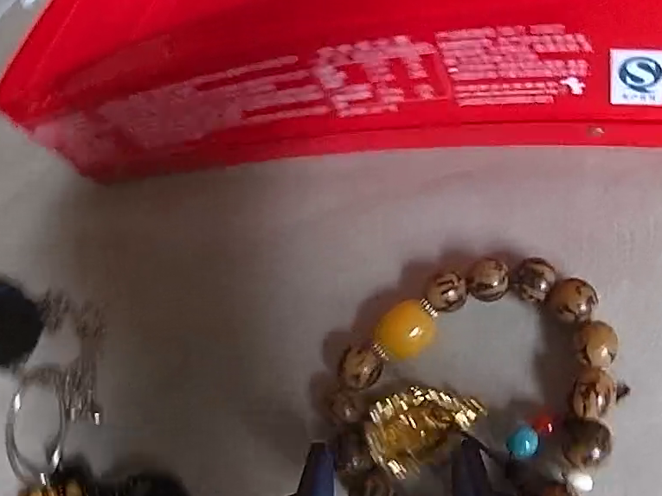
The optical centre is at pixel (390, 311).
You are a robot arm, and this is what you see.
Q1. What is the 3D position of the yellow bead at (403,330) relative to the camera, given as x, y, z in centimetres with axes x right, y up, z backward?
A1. (0.3, -0.2, -13.2)

